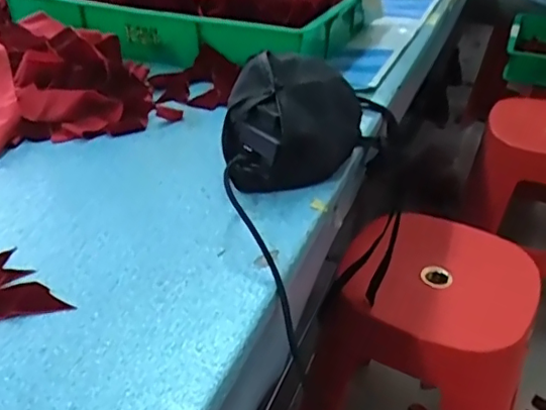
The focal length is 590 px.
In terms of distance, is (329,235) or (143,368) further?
(329,235)

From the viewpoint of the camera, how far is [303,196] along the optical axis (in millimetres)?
586

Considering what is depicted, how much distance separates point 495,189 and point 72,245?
1141mm

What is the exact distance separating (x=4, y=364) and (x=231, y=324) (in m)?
0.16

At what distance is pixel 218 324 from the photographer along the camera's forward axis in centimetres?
44.5

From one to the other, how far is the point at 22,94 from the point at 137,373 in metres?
0.44

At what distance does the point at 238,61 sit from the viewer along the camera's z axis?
836mm

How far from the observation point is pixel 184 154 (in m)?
0.67

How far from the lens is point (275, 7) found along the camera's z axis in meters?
0.88

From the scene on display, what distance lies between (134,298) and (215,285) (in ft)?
0.21

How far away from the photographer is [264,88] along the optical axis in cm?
65.0

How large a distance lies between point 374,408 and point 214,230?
834mm

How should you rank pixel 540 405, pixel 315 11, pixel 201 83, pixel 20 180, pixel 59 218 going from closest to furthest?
pixel 59 218 → pixel 20 180 → pixel 201 83 → pixel 315 11 → pixel 540 405

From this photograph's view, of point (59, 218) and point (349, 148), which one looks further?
point (349, 148)

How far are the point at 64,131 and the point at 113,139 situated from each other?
0.202 feet

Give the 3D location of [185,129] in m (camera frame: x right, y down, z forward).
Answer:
(-0.108, -0.092, 0.720)

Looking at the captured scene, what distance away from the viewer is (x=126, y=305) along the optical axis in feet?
1.51

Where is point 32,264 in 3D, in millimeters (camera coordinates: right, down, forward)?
(-206, 51, 501)

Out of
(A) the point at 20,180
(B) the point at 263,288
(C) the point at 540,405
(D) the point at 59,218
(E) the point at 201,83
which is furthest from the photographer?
(C) the point at 540,405

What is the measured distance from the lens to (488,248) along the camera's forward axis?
92.8cm

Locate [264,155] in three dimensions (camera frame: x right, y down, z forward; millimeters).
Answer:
(-8, -50, 585)

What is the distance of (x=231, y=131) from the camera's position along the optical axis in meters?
0.60

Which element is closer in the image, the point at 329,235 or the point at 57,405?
the point at 57,405
